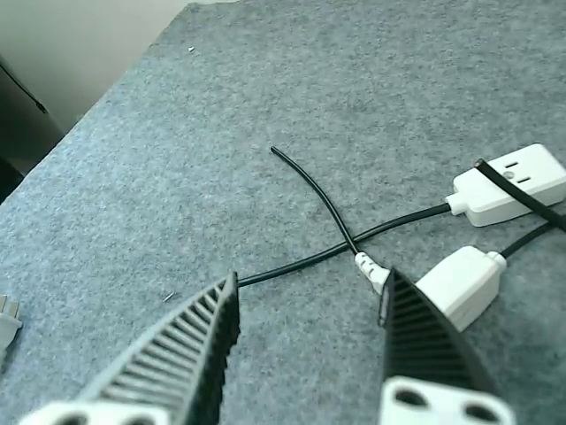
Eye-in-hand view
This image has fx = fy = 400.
Can you tell if the carpet located at (x=264, y=96) is closer to the camera than point (x=407, y=154)? (Y/N)
N.

In this image, is point (x=276, y=231) over 6 inches away from the camera? (Y/N)
Y.

For this image, is point (x=535, y=291) less than 4 inches away from the camera? (Y/N)
N.

How far away from the viewer does point (x=110, y=24) sit in inches?
Looks like 26.3 inches.

What's the depth of point (x=115, y=119) in this frame in inches?
Somewhere near 16.8 inches.

I want to know how far point (x=376, y=225) is from the camera. Give it in inches.
Looks like 9.6 inches.

Is point (x=26, y=204) more than 7.9 inches from where the picture was taken? (Y/N)
Y.

